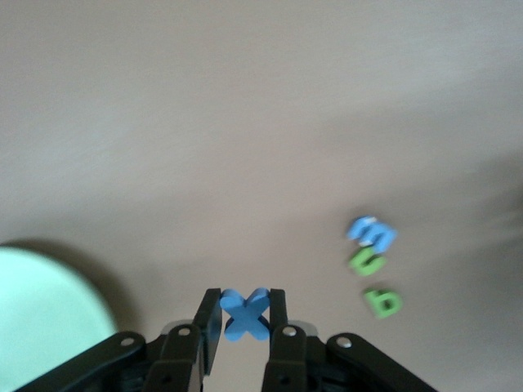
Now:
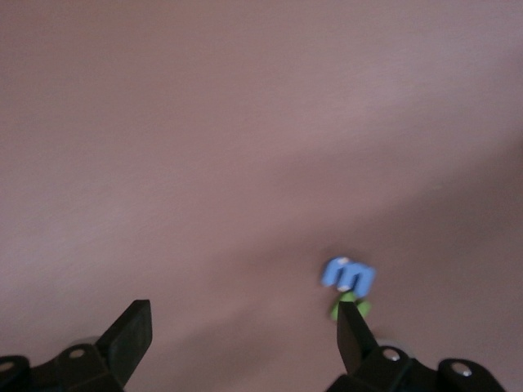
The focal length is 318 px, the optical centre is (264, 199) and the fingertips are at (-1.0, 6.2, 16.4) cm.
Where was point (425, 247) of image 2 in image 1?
[446, 221]
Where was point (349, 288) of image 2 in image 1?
[370, 244]
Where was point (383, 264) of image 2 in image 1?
[405, 229]
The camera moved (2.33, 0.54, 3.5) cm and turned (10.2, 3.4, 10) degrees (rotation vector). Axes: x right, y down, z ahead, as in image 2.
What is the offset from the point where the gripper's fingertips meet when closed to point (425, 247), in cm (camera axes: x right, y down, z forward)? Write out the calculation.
In image 1: (446, 221)
Lens distortion: small
Corrected for the turn = (446, 221) rotated by (-10.2, -3.4, -10) degrees = (431, 247)
Disparity in x = 431 - 425 = 6 px, too small to triangulate
Estimated depth ≈ 26.0 cm
Right of the camera = (x - centre x) · depth / focal length = (425 - 264) · 26.0 / 318 = 13.2 cm
Down from the camera = (y - centre y) · depth / focal length = (247 - 199) · 26.0 / 318 = 3.9 cm
Offset = (right, down, depth) - fingertips = (13.2, 3.9, 26.0) - (-1.0, 6.2, 16.4) = (14.2, -2.3, 9.6) cm
Between the fingers? no
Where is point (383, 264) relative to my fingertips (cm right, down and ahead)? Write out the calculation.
In image 1: (405, 229)
Lens distortion: small
Corrected for the turn = (405, 229) rotated by (-10.2, -3.4, -10) degrees = (394, 262)
Disparity in x = 394 - 383 = 11 px
Pixels from centre = 394 - 264 = 130 px
Depth = (focal length · move right - pixels from centre · move ahead) / disparity = (318 · 2.33 - 130 · 3.5) / 11 = (740.94 - 455) / 11 = 285.94 / 11 = 26.0 cm
Right of the camera = (x - centre x) · depth / focal length = (383 - 264) · 26.0 / 318 = 9.7 cm
Down from the camera = (y - centre y) · depth / focal length = (264 - 199) · 26.0 / 318 = 5.3 cm
Offset = (right, down, depth) - fingertips = (9.7, 5.3, 26.0) - (-1.0, 6.2, 16.4) = (10.7, -0.9, 9.6) cm
Between the fingers? no
